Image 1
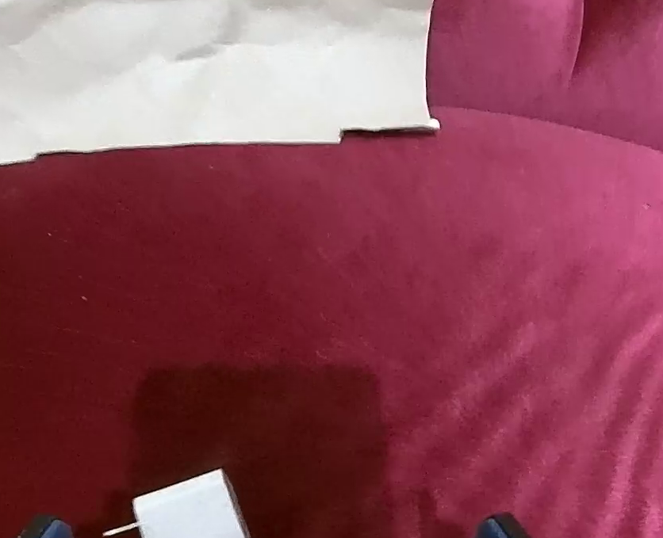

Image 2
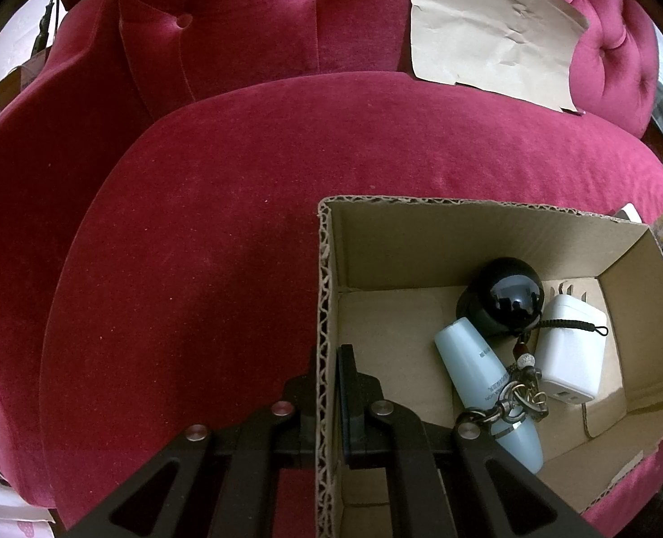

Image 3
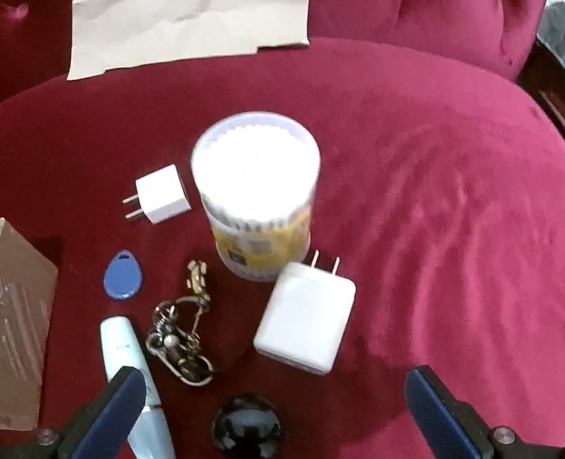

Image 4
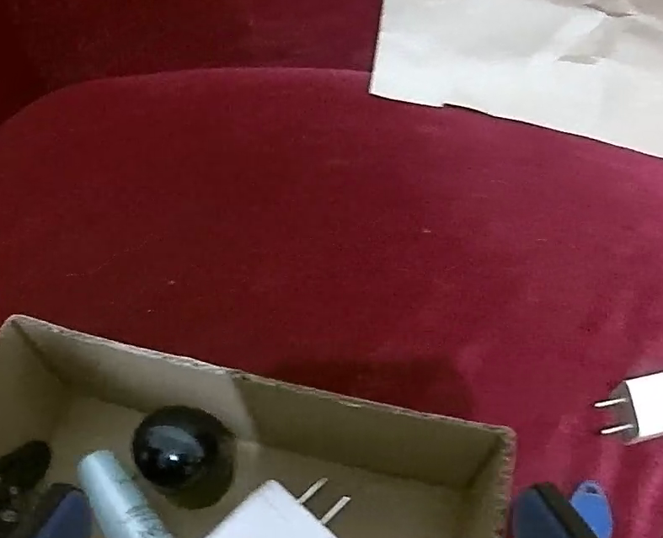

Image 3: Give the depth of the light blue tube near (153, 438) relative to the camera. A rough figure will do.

I'd estimate 12 centimetres.

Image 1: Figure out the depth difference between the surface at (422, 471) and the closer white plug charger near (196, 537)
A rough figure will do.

Around 4 centimetres, I think.

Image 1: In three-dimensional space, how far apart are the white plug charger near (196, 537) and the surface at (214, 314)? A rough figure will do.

approx 10 centimetres

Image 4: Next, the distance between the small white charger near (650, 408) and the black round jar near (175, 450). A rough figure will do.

21 centimetres or so.

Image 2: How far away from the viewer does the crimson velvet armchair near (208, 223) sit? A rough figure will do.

Roughly 18 centimetres from the viewpoint.

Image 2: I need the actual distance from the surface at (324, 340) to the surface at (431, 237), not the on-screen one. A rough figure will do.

Roughly 6 centimetres.

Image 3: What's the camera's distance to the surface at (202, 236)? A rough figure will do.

Its depth is about 20 centimetres.

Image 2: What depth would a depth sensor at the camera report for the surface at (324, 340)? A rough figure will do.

That's 8 centimetres.

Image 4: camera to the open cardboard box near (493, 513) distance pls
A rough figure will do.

Approximately 14 centimetres.

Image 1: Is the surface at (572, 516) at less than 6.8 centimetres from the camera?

no

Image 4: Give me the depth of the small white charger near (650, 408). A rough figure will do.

I'd estimate 20 centimetres.

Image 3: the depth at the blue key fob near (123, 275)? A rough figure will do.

I'd estimate 19 centimetres.

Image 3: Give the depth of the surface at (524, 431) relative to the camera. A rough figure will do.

Roughly 14 centimetres from the viewpoint.

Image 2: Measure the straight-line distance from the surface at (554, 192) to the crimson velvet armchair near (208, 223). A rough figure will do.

Close to 28 centimetres.

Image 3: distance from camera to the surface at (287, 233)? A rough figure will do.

Approximately 15 centimetres.

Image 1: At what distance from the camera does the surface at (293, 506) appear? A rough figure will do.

I'd say 15 centimetres.

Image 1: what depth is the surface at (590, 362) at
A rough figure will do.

The depth is 20 centimetres.

